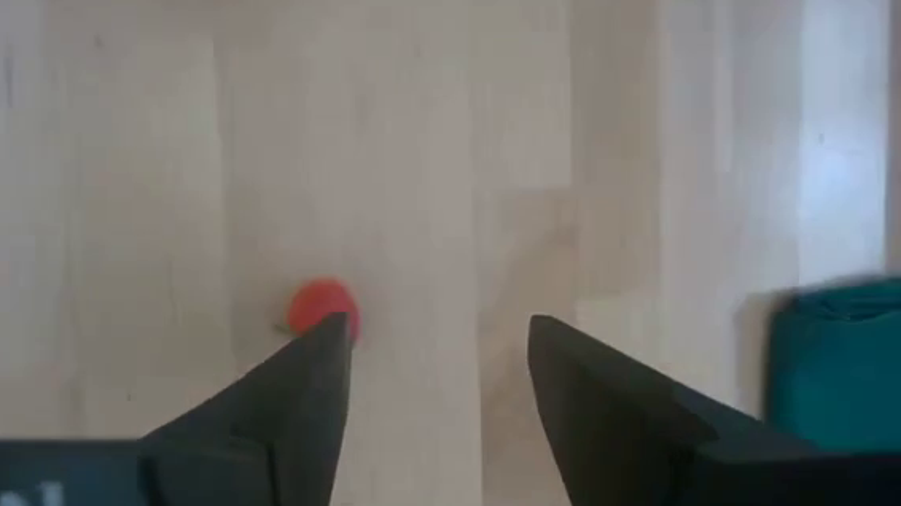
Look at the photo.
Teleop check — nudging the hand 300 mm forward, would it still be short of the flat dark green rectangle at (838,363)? No
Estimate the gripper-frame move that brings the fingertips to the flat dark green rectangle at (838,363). Right by 21.8 cm / down by 8.3 cm / forward by 13.4 cm
